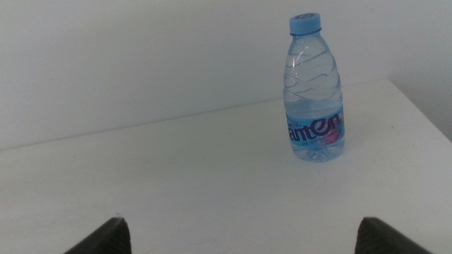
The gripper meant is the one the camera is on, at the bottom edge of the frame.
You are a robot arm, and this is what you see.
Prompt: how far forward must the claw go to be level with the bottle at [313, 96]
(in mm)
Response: 289

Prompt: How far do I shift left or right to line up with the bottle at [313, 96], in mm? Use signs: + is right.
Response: +89

